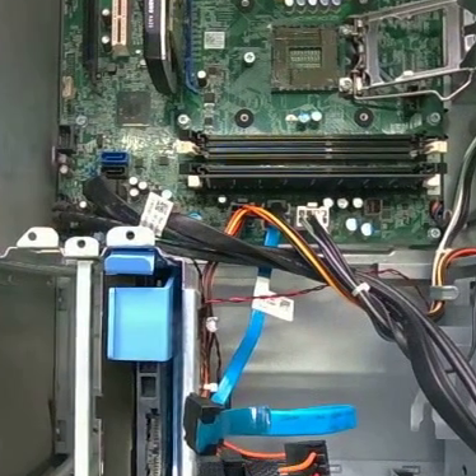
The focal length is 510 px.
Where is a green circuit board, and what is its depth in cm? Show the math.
Position in the image: (245, 19)
Edge pixels: (60, 108), (444, 113)
Apparent size = sqrt((444 - 60)**2 + (113 - 108)**2) = 384 px
True size ~ 24.4 cm
Depth = focal length * true size / apparent size = 510 * 24.4 / 384 = 32.4 cm
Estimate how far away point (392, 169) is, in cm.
30.6
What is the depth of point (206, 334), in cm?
26.2
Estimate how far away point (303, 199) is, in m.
0.310
